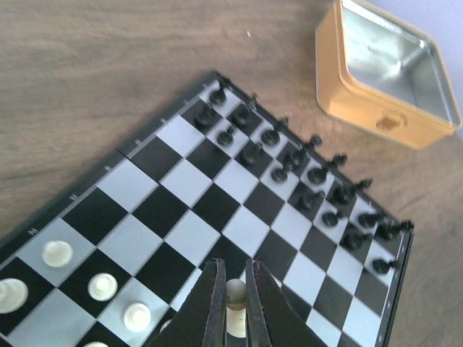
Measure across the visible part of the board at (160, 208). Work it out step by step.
Actual size ≈ 31.0 cm
Edges: (41, 209), (382, 208)
Size in the image = sqrt((382 - 41)^2 + (209 - 208)^2) = 341 px
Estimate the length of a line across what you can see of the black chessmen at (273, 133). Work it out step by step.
Actual size ≈ 3.3 cm
Edges: (264, 143), (288, 120)
Size in the image = sqrt((288 - 264)^2 + (143 - 120)^2) = 33 px
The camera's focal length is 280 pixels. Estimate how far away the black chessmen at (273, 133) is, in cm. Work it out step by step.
Depth = focal length * actual size / size in the image = 280 * 3.3 / 33 = 28.0 cm
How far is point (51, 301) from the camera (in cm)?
16.8
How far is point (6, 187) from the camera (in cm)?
20.0
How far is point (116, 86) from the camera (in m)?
0.267
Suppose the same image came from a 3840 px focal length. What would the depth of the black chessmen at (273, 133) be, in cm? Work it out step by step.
Depth = focal length * actual size / size in the image = 3840 * 3.3 / 33 = 384.0 cm
